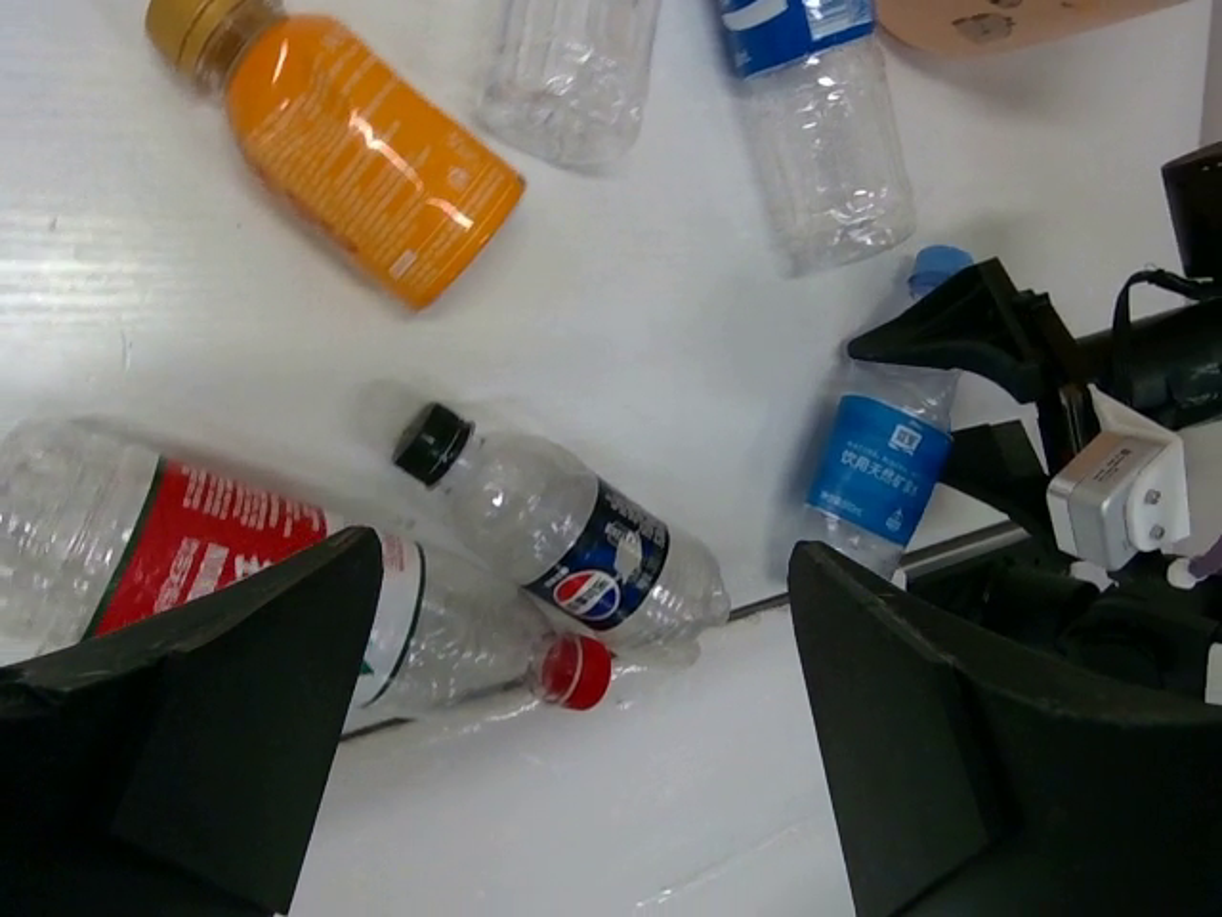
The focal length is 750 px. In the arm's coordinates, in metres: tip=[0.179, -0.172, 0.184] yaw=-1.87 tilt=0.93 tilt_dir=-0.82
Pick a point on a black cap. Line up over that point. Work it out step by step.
Black cap: pixel (436, 444)
Spot straight below the gripper: (353, 464)
Offset right in the image: about 0.022 m
Offset up in the image: about 0.009 m
Image right, in the arm's axes = (cos(yaw), sin(yaw)) = (cos(-1.87), sin(-1.87)) = (-0.295, -0.956)
Image up, in the arm's axes = (-sin(yaw), cos(yaw)) = (0.956, -0.295)
Move = offset right * image right + offset up * image up = 0.022 * (-0.295, -0.956) + 0.009 * (0.956, -0.295) = (0.002, -0.024) m
New position = tip + move = (0.179, -0.172) + (0.002, -0.024) = (0.181, -0.196) m
Distance to move = sqrt(0.002^2 + (-0.024)^2) = 0.024 m
Lined up before moving (within 0.02 m)? 0.024 >= 0.02, so no
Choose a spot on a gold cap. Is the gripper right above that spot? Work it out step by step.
Gold cap: pixel (191, 31)
Spot straight below the gripper: (353, 464)
Offset right in the image: about -0.052 m
Offset up in the image: about 0.135 m
Image right, in the arm's axes = (cos(yaw), sin(yaw)) = (cos(-1.87), sin(-1.87)) = (-0.295, -0.956)
Image up, in the arm's axes = (-sin(yaw), cos(yaw)) = (0.956, -0.295)
Move = offset right * image right + offset up * image up = -0.052 * (-0.295, -0.956) + 0.135 * (0.956, -0.295) = (0.144, 0.010) m
New position = tip + move = (0.179, -0.172) + (0.144, 0.010) = (0.323, -0.162) m
Distance to move = sqrt(0.144^2 + 0.010^2) = 0.144 m
Lined up (within 0.02 m)? 0.144 >= 0.02, so no
